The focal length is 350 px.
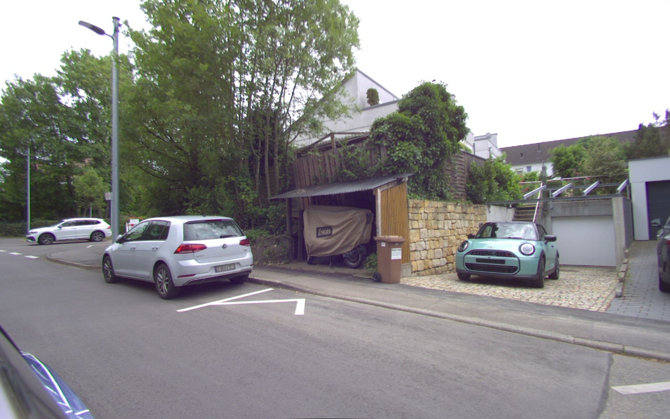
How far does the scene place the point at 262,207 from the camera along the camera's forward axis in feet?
37.9

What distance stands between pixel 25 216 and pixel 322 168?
1509 inches

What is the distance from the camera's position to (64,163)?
107ft

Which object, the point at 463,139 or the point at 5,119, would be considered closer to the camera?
the point at 463,139

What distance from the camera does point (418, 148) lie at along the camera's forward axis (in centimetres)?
888

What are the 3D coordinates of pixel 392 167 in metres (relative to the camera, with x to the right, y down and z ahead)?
(1.60, -1.03, 8.98)

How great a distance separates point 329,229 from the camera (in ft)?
27.8

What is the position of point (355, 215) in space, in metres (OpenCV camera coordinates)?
(0.57, 0.15, 7.64)

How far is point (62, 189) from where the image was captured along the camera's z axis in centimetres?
3329

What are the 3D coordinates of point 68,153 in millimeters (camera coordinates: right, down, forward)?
(-24461, -4961, 32642)

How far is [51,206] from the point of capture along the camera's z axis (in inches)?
1490

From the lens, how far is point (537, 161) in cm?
4698

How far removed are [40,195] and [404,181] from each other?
41.4 m

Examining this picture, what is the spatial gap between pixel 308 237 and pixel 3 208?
39.0 metres

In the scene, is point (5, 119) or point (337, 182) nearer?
point (337, 182)

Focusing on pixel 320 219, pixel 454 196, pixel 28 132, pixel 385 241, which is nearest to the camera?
pixel 385 241

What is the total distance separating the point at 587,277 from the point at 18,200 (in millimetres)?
42978

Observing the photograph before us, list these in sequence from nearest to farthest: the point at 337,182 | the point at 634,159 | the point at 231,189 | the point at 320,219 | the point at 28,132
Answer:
the point at 320,219
the point at 337,182
the point at 231,189
the point at 634,159
the point at 28,132

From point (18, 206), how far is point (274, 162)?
37.2 metres

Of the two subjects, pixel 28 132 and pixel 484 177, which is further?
pixel 28 132

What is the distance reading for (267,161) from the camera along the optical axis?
11.5 meters

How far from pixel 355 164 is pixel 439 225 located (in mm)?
2790

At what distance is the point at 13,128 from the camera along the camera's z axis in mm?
30998
